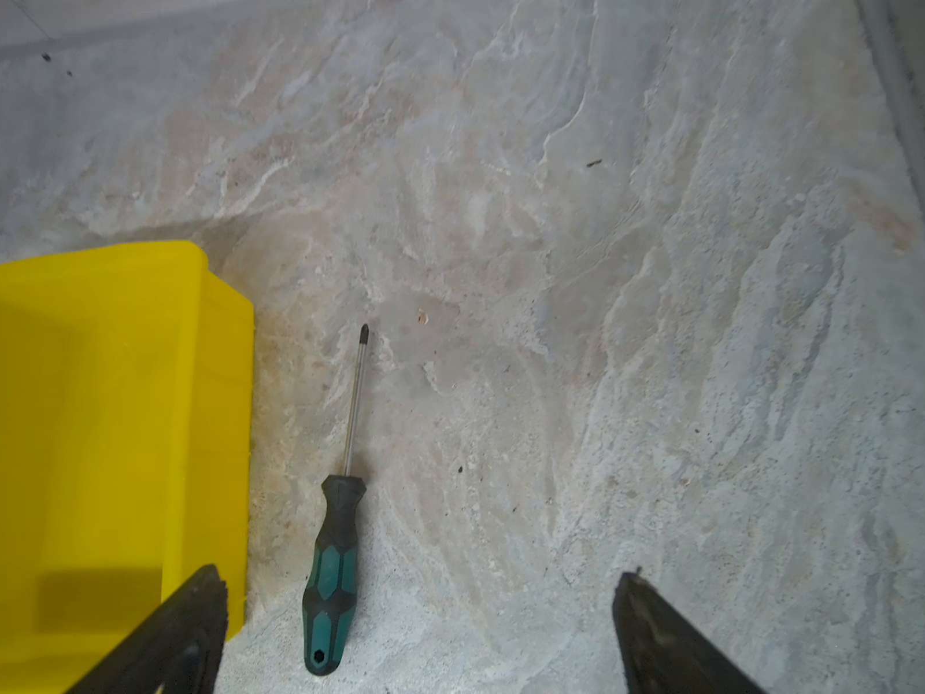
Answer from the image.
left or right from the gripper to the screwdriver near (329, 601) = Left
the screwdriver near (329, 601) offset above or below gripper aim (wrist camera) = 0.129 m down
the screwdriver near (329, 601) forward offset from fingertips along the approach axis = 0.086 m
